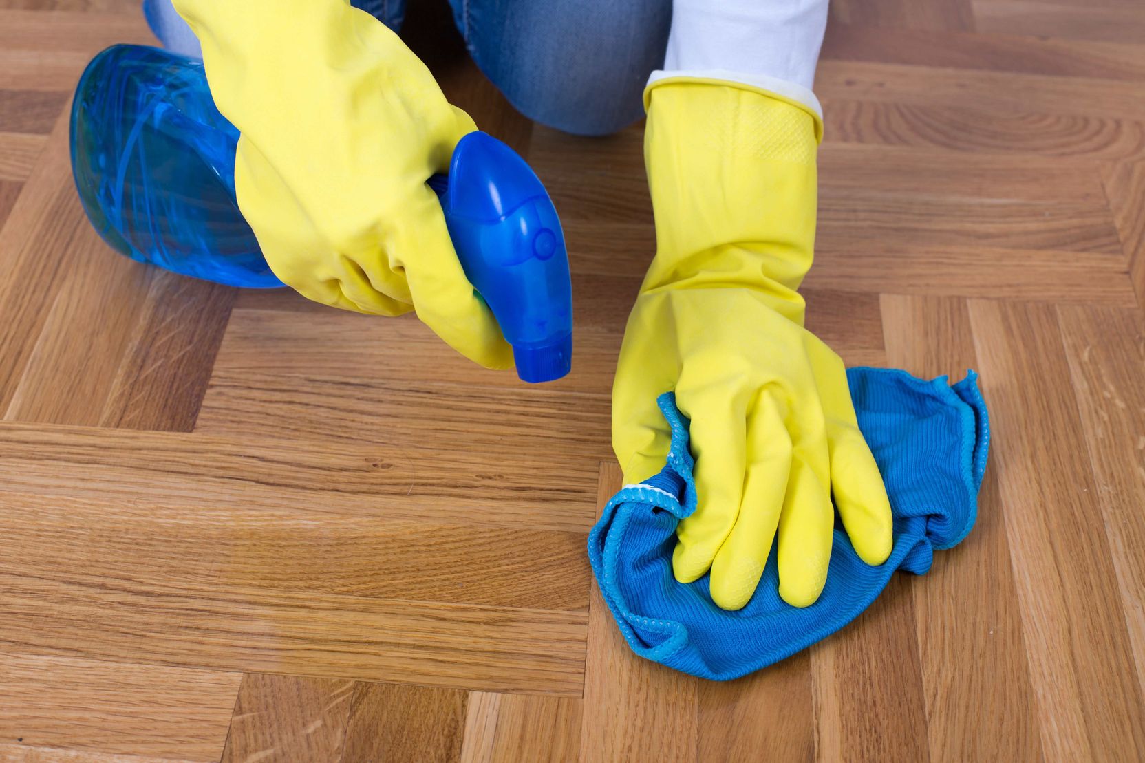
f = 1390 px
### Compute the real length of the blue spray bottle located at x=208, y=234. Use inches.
~10.8 in

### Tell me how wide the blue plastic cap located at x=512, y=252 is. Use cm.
~4.4 cm

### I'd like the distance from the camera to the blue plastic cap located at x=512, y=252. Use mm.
~581 mm

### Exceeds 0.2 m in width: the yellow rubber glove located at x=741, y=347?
no

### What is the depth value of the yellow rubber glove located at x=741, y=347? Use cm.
~68.0 cm

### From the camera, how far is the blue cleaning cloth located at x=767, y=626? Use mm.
~667 mm

